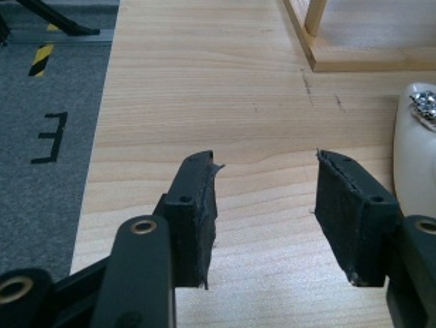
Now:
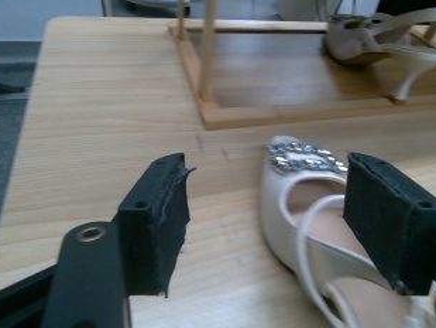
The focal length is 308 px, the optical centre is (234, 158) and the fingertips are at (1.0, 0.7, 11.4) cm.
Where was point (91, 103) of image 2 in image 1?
[180, 33]
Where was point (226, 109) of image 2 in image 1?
[339, 49]
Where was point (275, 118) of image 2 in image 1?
[403, 63]
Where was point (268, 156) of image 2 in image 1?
[411, 107]
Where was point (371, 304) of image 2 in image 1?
out of view
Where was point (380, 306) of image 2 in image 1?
out of view
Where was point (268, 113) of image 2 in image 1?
[394, 57]
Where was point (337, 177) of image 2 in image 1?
out of view
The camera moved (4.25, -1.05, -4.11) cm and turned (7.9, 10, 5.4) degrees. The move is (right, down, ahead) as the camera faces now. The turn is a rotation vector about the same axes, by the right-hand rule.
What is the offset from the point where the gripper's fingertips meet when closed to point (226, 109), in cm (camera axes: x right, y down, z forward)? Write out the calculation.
Same point in image 1: (339, 49)
Lens distortion: small
Corrected for the turn = (339, 49) rotated by (-7.9, -10, -5.4) degrees = (271, 92)
Shift in x = 271 − 226 = 45 px
Pixels from centre = 271 − 234 = 37 px
Depth = (focal length × move right − pixels from centre × move ahead) / shift = (308 × 4.25 − 37 × (-4.11)) / 45 = (1309 − (-152.07)) / 45 = 1461.07 / 45 = 32.5 cm
Right of the camera = (x − centre x) × depth / focal length = (226 − 234) × 32.5 / 308 = -0.8 cm
Down from the camera = (y − centre y) × depth / focal length = (109 − 158) × 32.5 / 308 = -5.2 cm
Offset = (right, down, depth) − fingertips = (-0.8, -5.2, 32.5) − (1.0, 0.7, 11.4) = (-1.8, -5.9, 21.1) cm
Would closing now pinch that exact spot? no
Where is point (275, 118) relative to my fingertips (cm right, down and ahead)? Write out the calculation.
Same point in image 1: (403, 63)
Lens distortion: small
Corrected for the turn = (403, 63) rotated by (-7.9, -10, -5.4) degrees = (328, 102)
Shift in x = 328 − 275 = 53 px
Pixels from centre = 328 − 234 = 94 px
Depth = (focal length × move right − pixels from centre × move ahead) / shift = (308 × 4.25 − 94 × (-4.11)) / 53 = (1309 − (-386.34)) / 53 = 1695.34 / 53 = 32.0 cm
Right of the camera = (x − centre x) × depth / focal length = (275 − 234) × 32.0 / 308 = 4.3 cm
Down from the camera = (y − centre y) × depth / focal length = (118 − 158) × 32.0 / 308 = -4.2 cm
Offset = (right, down, depth) − fingertips = (4.3, -4.2, 32.0) − (1.0, 0.7, 11.4) = (3.3, -4.9, 20.6) cm
Would closing now pinch that exact spot? no
